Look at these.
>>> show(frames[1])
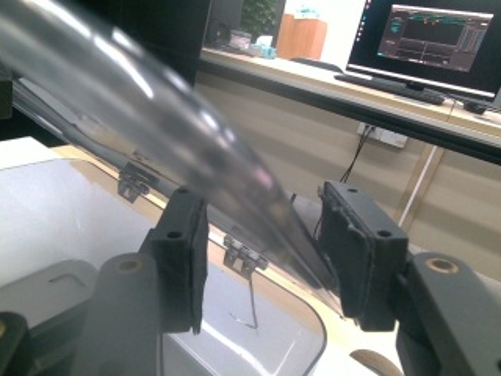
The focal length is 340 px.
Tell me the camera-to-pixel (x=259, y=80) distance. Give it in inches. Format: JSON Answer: {"estimate_in": 42.5}
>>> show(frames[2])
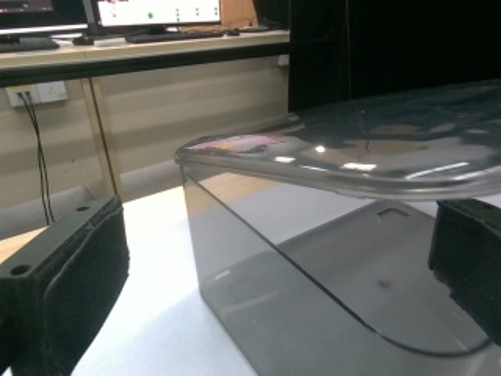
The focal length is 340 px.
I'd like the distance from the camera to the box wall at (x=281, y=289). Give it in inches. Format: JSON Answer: {"estimate_in": 5.2}
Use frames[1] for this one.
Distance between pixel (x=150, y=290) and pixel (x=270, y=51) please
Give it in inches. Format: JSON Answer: {"estimate_in": 74.0}
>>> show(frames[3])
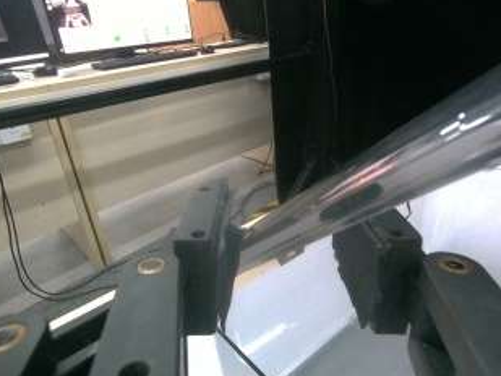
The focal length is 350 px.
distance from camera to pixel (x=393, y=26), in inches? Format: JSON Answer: {"estimate_in": 46.2}
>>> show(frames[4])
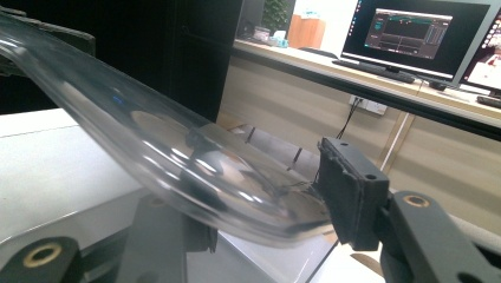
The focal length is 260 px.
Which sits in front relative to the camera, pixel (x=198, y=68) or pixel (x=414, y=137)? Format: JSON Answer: {"estimate": "pixel (x=414, y=137)"}
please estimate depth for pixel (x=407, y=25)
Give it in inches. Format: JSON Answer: {"estimate_in": 53.4}
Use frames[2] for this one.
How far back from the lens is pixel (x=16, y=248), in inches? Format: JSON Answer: {"estimate_in": 12.5}
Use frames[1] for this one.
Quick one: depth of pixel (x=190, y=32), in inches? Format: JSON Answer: {"estimate_in": 46.4}
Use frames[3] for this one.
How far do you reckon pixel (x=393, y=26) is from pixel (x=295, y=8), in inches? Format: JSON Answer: {"estimate_in": 13.1}
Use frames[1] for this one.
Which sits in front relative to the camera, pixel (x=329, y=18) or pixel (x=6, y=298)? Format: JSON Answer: {"estimate": "pixel (x=6, y=298)"}
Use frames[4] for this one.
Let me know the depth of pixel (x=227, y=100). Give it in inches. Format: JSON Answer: {"estimate_in": 70.6}
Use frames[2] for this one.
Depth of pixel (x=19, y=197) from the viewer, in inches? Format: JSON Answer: {"estimate_in": 47.3}
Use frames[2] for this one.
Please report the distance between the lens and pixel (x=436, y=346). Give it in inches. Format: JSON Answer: {"estimate_in": 7.8}
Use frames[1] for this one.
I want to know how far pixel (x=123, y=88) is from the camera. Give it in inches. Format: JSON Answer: {"estimate_in": 2.7}
